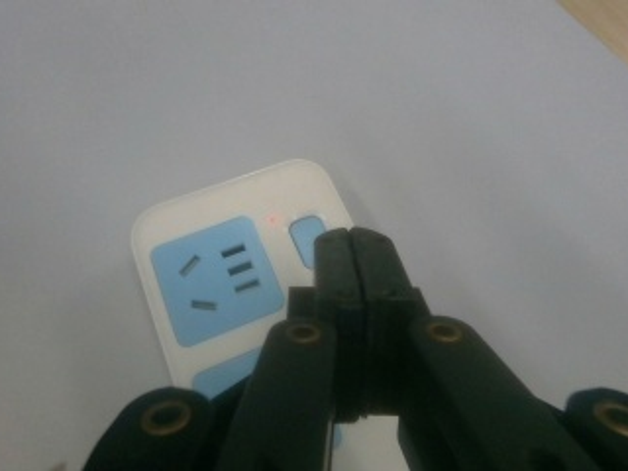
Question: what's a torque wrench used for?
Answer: it tightens bolts and nuts to a specific set torque.

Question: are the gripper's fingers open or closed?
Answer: closed together

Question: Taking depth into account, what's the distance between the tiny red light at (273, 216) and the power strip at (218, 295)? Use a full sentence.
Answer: The vector from the tiny red light at (273, 216) to the power strip at (218, 295) has a length of 1.3 inches.

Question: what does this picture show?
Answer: a black gripper reaching over a white and blue power strip that's lying on a plain pale grey surface.

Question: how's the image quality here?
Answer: it's a bit soft and grainy, with dull, flat lighting.

